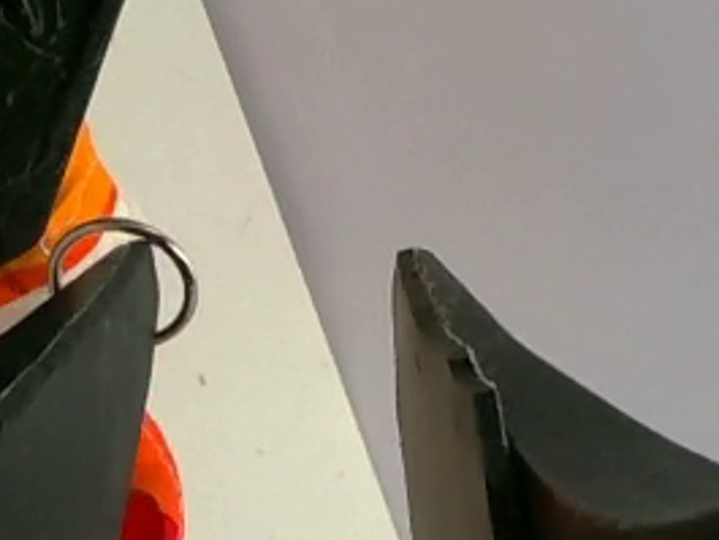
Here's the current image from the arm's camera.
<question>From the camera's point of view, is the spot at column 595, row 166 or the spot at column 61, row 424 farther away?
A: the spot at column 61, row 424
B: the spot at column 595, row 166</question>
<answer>B</answer>
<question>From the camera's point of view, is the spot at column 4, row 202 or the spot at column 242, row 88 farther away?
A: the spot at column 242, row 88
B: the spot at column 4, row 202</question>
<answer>A</answer>
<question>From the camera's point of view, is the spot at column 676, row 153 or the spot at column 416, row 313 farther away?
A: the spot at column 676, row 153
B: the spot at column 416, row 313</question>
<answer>A</answer>
